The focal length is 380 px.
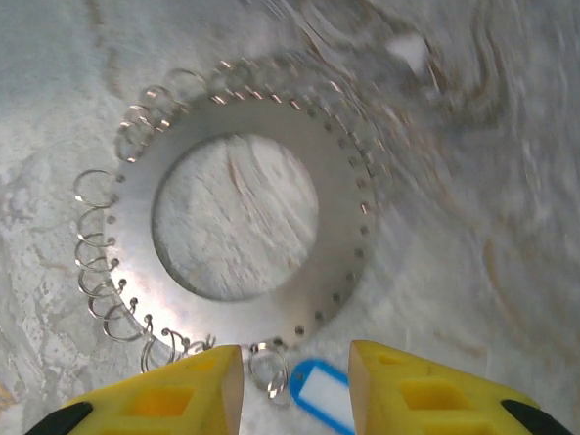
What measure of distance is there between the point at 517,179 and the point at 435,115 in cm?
4.9

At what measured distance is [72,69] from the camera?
22.9 centimetres

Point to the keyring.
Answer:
[340,178]

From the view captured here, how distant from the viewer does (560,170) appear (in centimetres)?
17.5

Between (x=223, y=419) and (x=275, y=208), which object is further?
(x=275, y=208)

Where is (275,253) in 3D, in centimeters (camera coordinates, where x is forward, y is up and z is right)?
(18.9, -1.8, -0.7)

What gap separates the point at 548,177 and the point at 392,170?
71mm

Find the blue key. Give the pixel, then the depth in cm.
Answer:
(321, 398), 17.2 cm

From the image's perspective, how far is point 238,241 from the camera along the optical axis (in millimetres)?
193

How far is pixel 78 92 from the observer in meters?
0.225

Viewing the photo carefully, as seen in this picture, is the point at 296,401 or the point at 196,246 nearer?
the point at 296,401

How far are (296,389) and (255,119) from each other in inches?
5.36

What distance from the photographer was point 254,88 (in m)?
0.208

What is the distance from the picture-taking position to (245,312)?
185mm

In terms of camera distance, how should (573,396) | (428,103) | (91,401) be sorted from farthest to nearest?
(428,103)
(573,396)
(91,401)

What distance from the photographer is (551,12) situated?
0.191 metres

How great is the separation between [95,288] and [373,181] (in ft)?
0.503

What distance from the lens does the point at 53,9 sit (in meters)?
0.240

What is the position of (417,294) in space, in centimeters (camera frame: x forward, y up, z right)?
(17.5, -3.6, 5.8)
